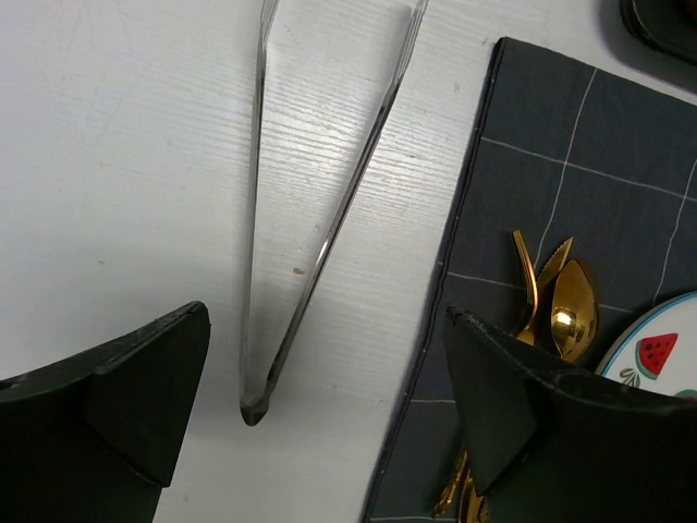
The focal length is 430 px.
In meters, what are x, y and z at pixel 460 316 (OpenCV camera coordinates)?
(0.036, 0.015, 0.129)

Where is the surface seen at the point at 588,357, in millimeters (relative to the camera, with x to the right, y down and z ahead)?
(175, 65, 299)

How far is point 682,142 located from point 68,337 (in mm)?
422

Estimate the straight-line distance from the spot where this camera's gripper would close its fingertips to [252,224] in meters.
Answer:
0.126

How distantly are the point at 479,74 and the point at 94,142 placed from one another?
0.235 m

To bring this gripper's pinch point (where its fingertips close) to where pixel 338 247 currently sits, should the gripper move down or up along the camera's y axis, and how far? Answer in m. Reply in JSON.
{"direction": "up", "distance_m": 0.028}

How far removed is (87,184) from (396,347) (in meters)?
0.210

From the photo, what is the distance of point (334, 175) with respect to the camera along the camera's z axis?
263 millimetres

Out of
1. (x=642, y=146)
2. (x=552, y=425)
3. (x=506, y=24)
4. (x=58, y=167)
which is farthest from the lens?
(x=642, y=146)

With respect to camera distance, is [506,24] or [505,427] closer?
[505,427]

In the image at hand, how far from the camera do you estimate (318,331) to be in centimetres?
27.2

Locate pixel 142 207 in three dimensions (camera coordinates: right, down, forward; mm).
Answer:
(-116, -34, 248)

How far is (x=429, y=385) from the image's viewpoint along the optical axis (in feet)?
0.933

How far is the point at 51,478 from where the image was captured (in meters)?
0.071

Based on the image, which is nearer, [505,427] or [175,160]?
[505,427]

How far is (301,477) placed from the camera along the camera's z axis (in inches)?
11.03

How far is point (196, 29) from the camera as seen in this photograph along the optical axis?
241 millimetres

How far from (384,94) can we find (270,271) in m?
0.130

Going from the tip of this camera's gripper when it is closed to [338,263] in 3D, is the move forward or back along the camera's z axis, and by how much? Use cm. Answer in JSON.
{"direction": "forward", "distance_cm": 12.0}

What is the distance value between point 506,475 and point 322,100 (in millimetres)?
224

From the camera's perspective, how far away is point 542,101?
27.5 centimetres

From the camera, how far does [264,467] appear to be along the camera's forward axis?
27.6 centimetres

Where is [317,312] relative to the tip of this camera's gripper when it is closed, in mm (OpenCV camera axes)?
(-9, 13, 121)

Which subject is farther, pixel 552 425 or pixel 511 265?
pixel 511 265

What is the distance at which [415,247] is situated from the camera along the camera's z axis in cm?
27.5

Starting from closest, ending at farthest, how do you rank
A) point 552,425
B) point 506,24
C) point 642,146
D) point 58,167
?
point 552,425 → point 58,167 → point 506,24 → point 642,146

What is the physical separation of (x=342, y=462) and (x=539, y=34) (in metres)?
0.306
